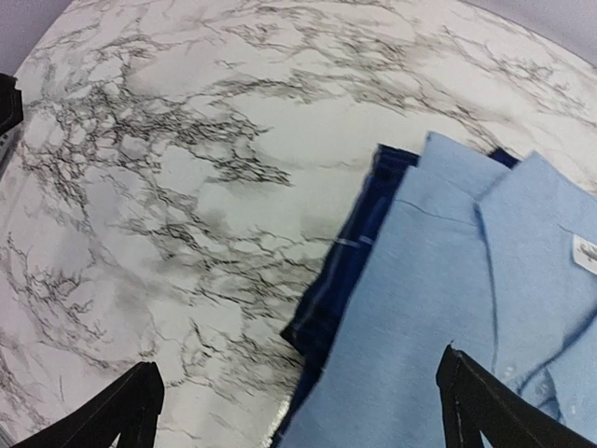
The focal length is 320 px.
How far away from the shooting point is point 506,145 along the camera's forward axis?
0.807 feet

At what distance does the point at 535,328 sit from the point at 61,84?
548 mm

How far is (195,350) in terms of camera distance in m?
0.227

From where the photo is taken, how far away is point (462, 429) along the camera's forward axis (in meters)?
0.076

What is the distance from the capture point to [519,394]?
0.124m

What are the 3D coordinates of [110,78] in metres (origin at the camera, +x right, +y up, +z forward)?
(-0.219, 0.174, 0.323)

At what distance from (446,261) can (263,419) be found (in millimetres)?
171

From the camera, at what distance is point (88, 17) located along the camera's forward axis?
38.2 centimetres

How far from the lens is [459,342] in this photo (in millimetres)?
131

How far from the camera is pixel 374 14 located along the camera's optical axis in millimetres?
306

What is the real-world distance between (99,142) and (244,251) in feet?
0.680

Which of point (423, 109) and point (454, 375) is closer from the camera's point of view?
point (454, 375)

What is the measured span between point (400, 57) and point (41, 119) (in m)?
0.448

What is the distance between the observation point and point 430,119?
0.260m

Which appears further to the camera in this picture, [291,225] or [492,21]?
[492,21]

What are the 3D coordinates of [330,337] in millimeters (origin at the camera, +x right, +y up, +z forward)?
(22, -65, 171)

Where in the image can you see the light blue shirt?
(448, 308)
